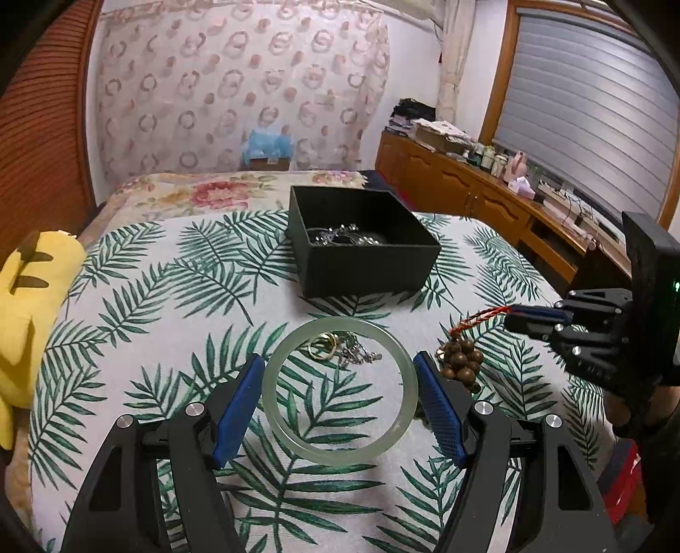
### The point at x=438, y=357 vs the point at x=279, y=238: is the first one farther from the camera? Yes or no?
no

### What depth would a depth sensor at the camera report for the point at x=138, y=369? (in mm)
147 mm

### At what distance from the camera does the point at x=394, y=172 appear? (in mm)
1986 mm

### Determine whether the point at x=158, y=176 or the point at x=196, y=100 is closer to the camera.
the point at x=158, y=176

### Estimate the distance between the camera and the point at x=491, y=161. (in mm)
1440 mm

### How far is it from the point at x=138, y=369 over to the point at x=279, y=238? (in mm)
209 mm

### Please compute the straight-line distance between the point at x=491, y=161 and the point at x=158, y=176. (in mm)
2056 mm

